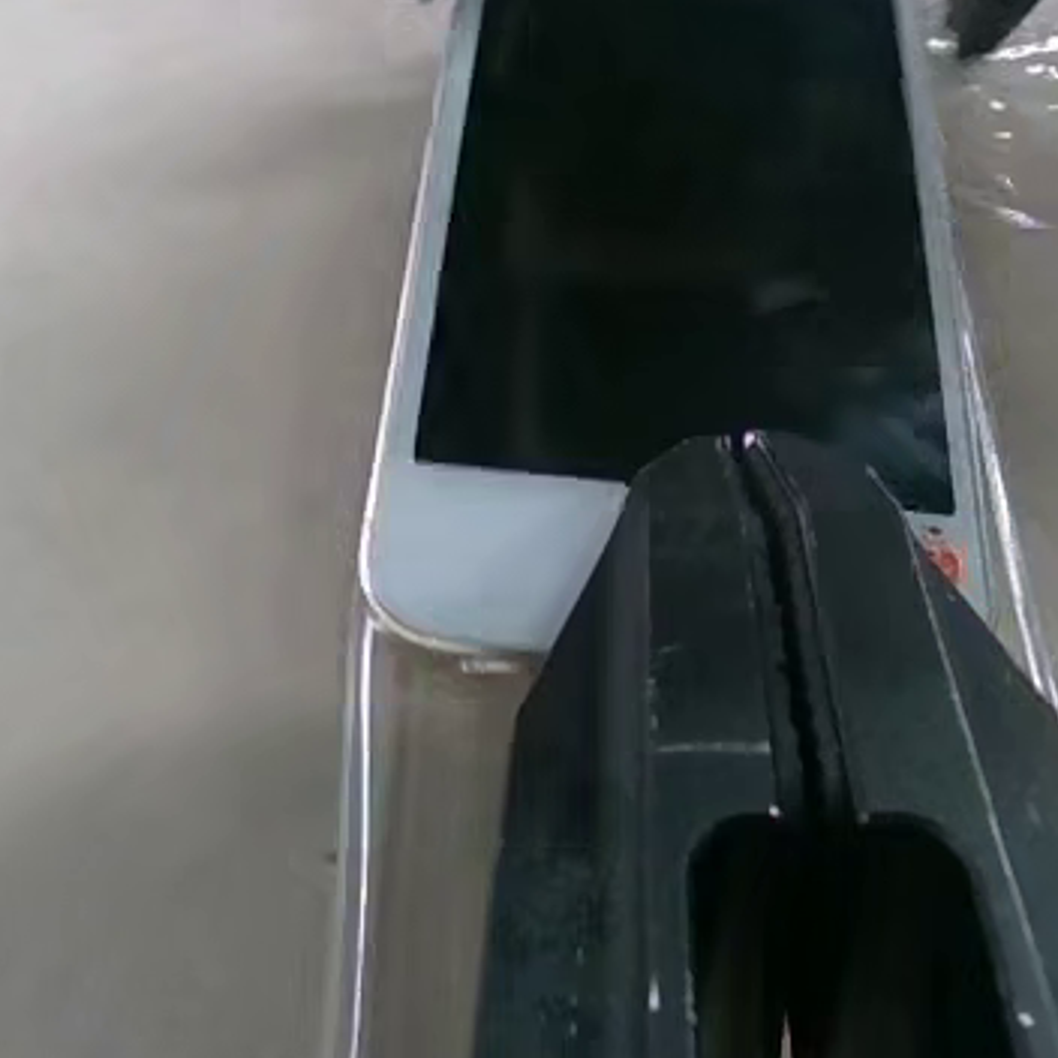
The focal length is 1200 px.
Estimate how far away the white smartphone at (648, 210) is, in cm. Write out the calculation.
Real span ≈ 5.7 cm
Edge pixels: (412, 234), (942, 182)
Span in pixels = √((942 − 412)² + (234 − 182)²) = 533 px
Depth = focal length × real span ÷ span in pixels = 1200 × 5.7 ÷ 533 = 12.8 cm
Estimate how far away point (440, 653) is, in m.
0.104
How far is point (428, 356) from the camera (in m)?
0.113
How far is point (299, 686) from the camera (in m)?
0.105
